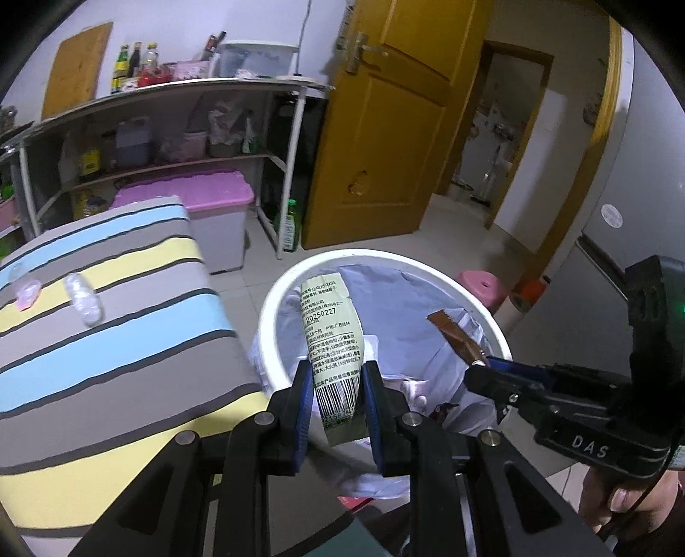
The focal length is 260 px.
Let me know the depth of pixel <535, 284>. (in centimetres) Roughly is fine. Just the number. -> 92
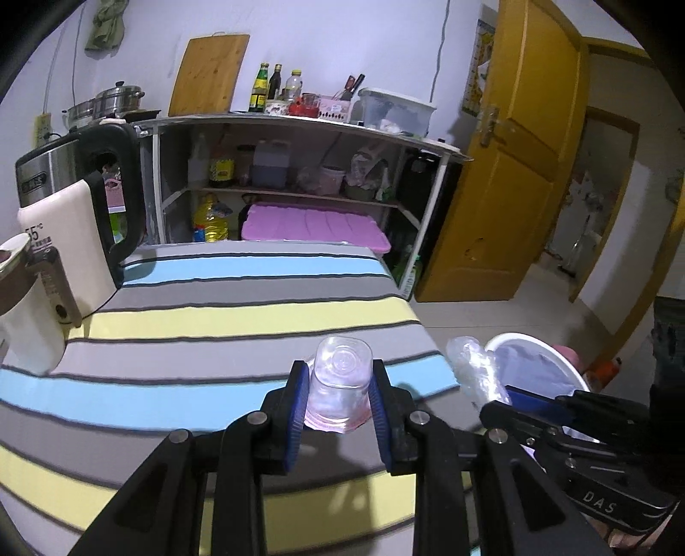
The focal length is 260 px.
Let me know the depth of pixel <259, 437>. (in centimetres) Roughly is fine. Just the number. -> 7
